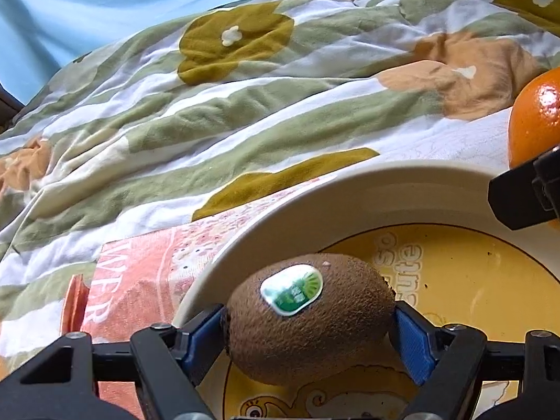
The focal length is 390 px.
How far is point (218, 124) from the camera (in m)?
0.615
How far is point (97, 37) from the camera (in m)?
1.093
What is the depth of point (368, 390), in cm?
14.7
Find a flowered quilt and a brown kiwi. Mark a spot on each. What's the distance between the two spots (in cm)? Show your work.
Flowered quilt: pixel (196, 117), depth ≈ 62.0 cm
Brown kiwi: pixel (318, 342), depth ≈ 12.1 cm
Difference across the image ≈ 28.5 cm
Depth difference = 62.0 − 12.1 = 49.9 cm
Total distance = √(difference across the image² + depth difference²) = √(28.5² + 49.9²) = 57.5 cm
